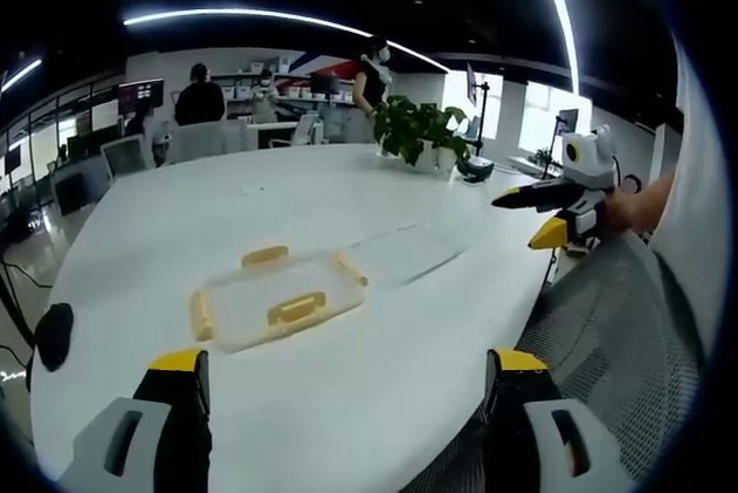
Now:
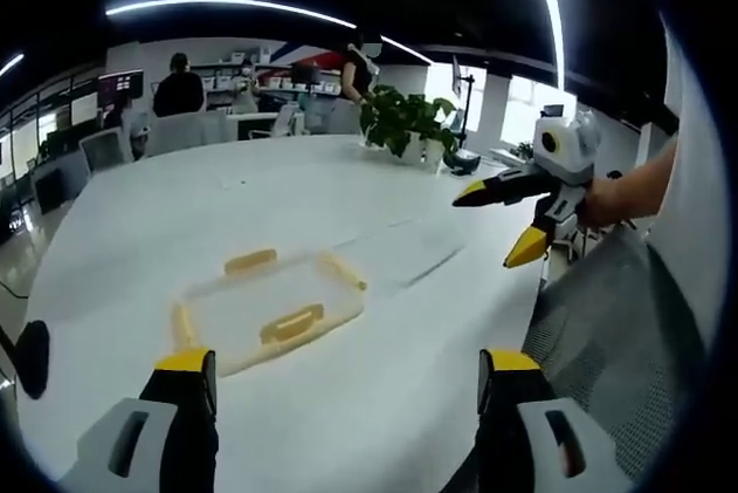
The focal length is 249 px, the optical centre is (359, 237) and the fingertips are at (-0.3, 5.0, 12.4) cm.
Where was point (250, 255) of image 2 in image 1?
[265, 250]
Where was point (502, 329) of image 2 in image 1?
[501, 326]
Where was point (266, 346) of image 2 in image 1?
[272, 327]
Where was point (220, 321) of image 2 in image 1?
[235, 307]
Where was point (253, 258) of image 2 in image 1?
[267, 253]
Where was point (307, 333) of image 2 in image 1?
[310, 317]
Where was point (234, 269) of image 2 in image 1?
[249, 263]
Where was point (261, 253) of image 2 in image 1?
[274, 249]
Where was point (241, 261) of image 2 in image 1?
[256, 255]
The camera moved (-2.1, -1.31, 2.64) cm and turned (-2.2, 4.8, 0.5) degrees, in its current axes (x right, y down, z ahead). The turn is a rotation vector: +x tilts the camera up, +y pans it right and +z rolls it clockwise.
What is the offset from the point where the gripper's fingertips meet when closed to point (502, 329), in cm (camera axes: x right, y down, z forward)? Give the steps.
In image 1: (501, 326)
Lens distortion: too large to triangulate
Estimated depth: about 23.7 cm
Right of the camera: about 16.5 cm
Down from the camera: about 10.6 cm
Offset = (right, down, depth) - fingertips = (16.5, 10.6, 23.7) - (-0.3, 5.0, 12.4) = (16.8, 5.6, 11.3) cm
Between the fingers? no
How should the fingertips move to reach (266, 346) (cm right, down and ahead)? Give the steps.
In image 1: (272, 327)
Lens distortion: too large to triangulate
Estimated depth: about 19.2 cm
Right of the camera: about -8.2 cm
Down from the camera: about 9.5 cm
Offset = (right, down, depth) - fingertips = (-8.2, 9.5, 19.2) - (-0.3, 5.0, 12.4) = (-7.9, 4.5, 6.8) cm
Between the fingers? no
